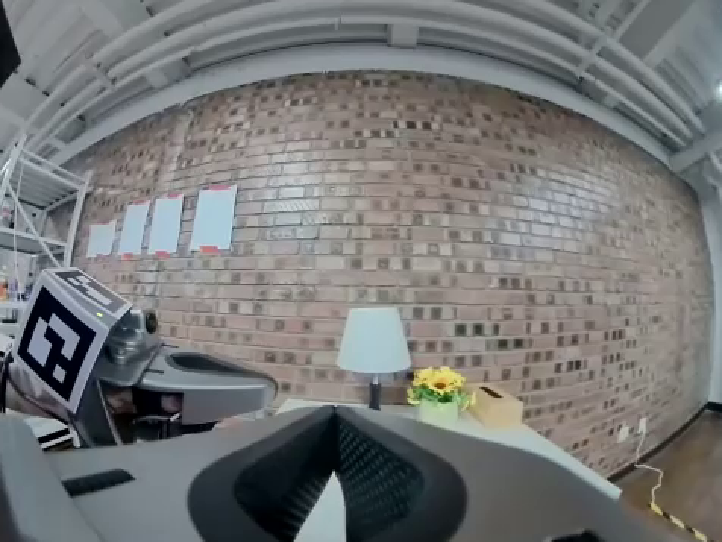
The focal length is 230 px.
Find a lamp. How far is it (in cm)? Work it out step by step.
Location: (375, 342)
Opposite edges: (337, 358), (410, 358)
Size in the image = 410 − 337 = 73 px
Actual size ≈ 19.8 cm
Distance = focal length × actual size ÷ size in the image = 230 × 19.8 ÷ 73 = 62.4 cm
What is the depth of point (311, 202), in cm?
87.8
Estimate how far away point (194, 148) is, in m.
0.968
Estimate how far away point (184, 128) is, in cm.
99.5
